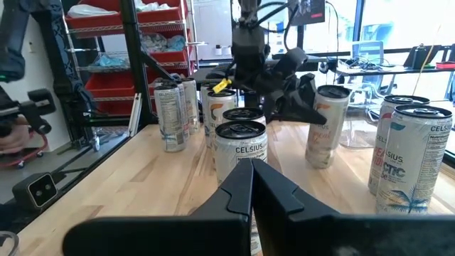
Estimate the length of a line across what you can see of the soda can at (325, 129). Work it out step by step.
True size ≈ 16.1 cm
Edges: (319, 168), (334, 85)
Size in pixels = √((334 - 319)² + (168 - 85)²) = 84 px
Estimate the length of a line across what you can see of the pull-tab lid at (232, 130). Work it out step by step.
True size ≈ 5.1 cm
Edges: (215, 130), (265, 130)
Size in pixels = 265 - 215 = 50 px
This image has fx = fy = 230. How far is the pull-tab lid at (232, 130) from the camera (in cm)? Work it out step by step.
Distance from the camera = focal length × true size / size in pixels = 230 × 5.1 / 50 = 23.5 cm
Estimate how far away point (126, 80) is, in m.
2.84
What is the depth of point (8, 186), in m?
2.10
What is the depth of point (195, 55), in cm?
304.2
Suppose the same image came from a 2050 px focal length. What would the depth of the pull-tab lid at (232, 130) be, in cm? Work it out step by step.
Distance from the camera = focal length × true size / size in pixels = 2050 × 5.1 / 50 = 209.1 cm
